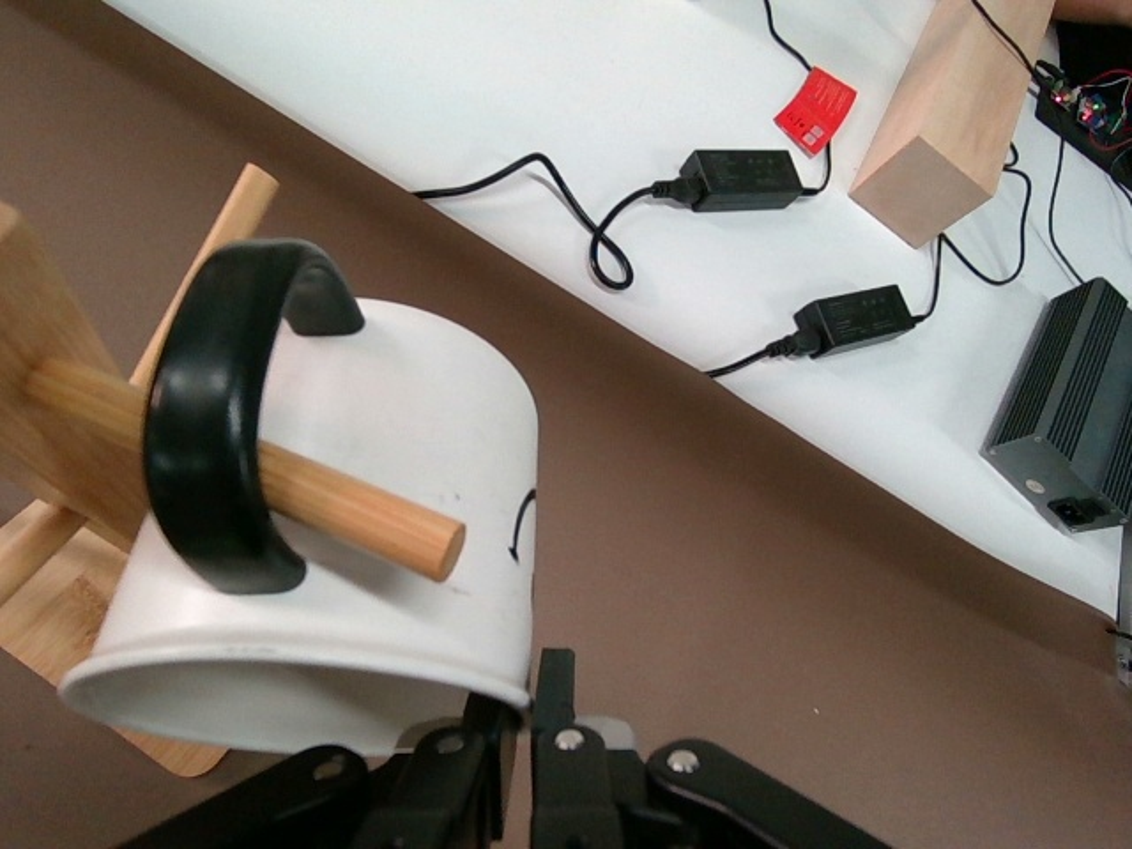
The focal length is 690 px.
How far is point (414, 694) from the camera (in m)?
0.18
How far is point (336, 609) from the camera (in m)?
0.12
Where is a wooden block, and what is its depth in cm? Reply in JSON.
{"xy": [938, 107], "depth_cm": 62.9}
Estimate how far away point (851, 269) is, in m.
0.65
